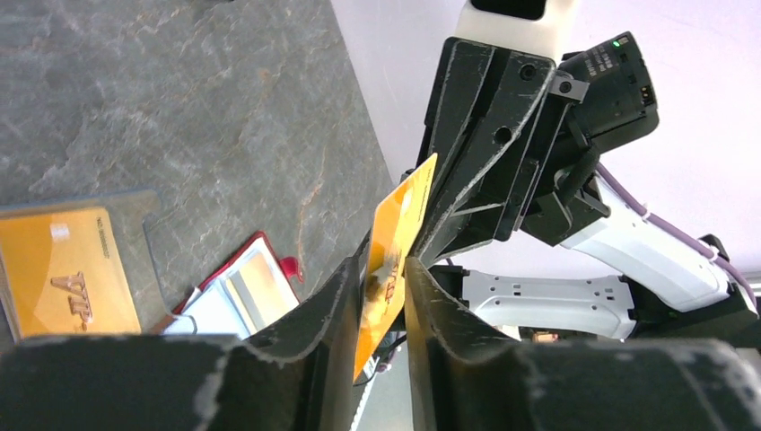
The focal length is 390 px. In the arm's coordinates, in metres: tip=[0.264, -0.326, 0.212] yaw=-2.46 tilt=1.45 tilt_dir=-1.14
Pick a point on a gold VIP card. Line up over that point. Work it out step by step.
Gold VIP card: at (65, 287)
Going straight down, the gripper lands at: (93, 306)
Offset right in the image ≈ -0.017 m
Offset up in the image ≈ 0.007 m
Image right, in the arm's axes = (cos(yaw), sin(yaw)) = (cos(-2.46), sin(-2.46)) = (-0.777, -0.630)
Image up, in the arm's axes = (-sin(yaw), cos(yaw)) = (0.630, -0.777)
Move = offset right * image right + offset up * image up = -0.017 * (-0.777, -0.630) + 0.007 * (0.630, -0.777) = (0.018, 0.005) m
Target = tip + move = (0.264, -0.326) + (0.018, 0.005) = (0.282, -0.321) m
Distance to move = sqrt(0.018^2 + 0.005^2) = 0.019 m
Lined up to begin with (within 0.02 m)? 0.019 < 0.02, so yes
